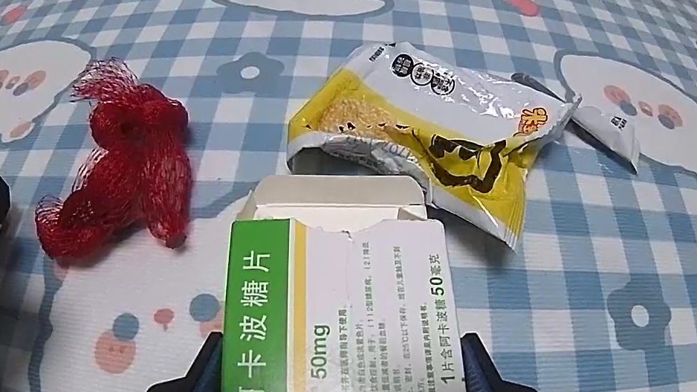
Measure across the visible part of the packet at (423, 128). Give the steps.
Actual span: about 8.3 cm
Edges: (320, 90), (529, 167)
Span in the image = sqrt((529 - 320)^2 + (167 - 90)^2) = 223 px
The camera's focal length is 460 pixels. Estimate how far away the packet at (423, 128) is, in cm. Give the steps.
Distance = focal length * actual span / span in the image = 460 * 8.3 / 223 = 17.1 cm
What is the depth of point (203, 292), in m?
0.14
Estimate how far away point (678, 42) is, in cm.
23.8
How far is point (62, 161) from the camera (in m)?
0.17
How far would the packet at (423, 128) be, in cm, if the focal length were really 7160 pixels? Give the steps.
Distance = focal length * actual span / span in the image = 7160 * 8.3 / 223 = 266.5 cm
